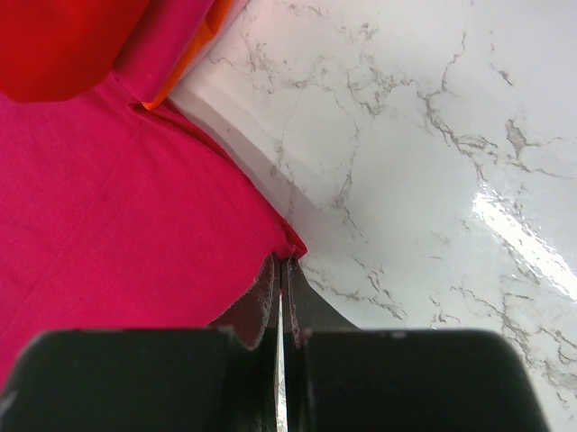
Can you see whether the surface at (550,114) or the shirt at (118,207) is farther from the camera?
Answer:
shirt at (118,207)
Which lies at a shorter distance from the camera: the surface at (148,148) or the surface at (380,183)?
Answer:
surface at (380,183)
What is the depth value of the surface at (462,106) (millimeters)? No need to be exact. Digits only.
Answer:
131
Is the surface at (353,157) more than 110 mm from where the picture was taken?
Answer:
Yes.
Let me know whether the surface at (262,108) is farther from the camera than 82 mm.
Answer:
Yes.
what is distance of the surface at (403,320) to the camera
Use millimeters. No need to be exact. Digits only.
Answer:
148
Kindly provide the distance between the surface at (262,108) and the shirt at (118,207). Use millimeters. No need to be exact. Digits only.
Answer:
98
